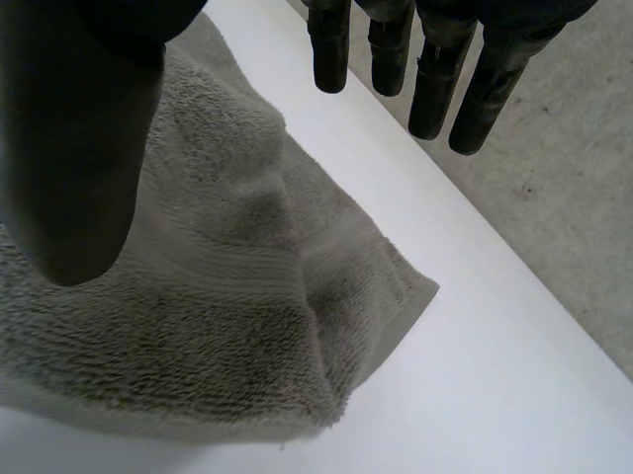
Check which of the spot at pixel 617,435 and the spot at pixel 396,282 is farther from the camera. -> In this photo, of the spot at pixel 617,435 and the spot at pixel 396,282, the more distant one is the spot at pixel 617,435.
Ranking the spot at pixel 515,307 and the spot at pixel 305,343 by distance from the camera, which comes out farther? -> Of the spot at pixel 515,307 and the spot at pixel 305,343, the one sitting further away is the spot at pixel 515,307.
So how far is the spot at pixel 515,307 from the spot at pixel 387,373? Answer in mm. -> Measured in 3D, the distance from the spot at pixel 515,307 to the spot at pixel 387,373 is 284 mm.
